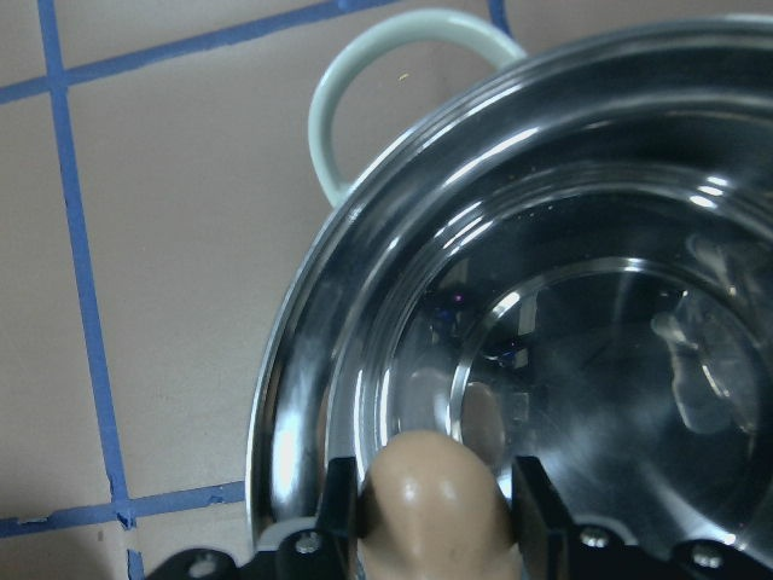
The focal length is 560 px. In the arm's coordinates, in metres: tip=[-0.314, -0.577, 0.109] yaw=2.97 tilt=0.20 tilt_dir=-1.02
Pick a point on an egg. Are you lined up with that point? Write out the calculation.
Egg: at (433, 506)
Spot straight below the gripper: (438, 462)
Offset right in the image ≈ -0.001 m
Offset up in the image ≈ -0.011 m
Image right, in the arm's axes = (cos(yaw), sin(yaw)) = (cos(2.97), sin(2.97)) = (-0.985, 0.171)
Image up, in the arm's axes = (-sin(yaw), cos(yaw)) = (-0.171, -0.985)
Move = offset right × image right + offset up × image up = -0.001 × (-0.985, 0.171) + (-0.011) × (-0.171, -0.985) = (0.003, 0.011) m
Goal = tip + move = (-0.314, -0.577) + (0.003, 0.011) = (-0.311, -0.566) m
Distance to move = √(0.003² + 0.011²) = 0.011 m
Lined up (within 0.02 m)? 0.011 < 0.02, so yes
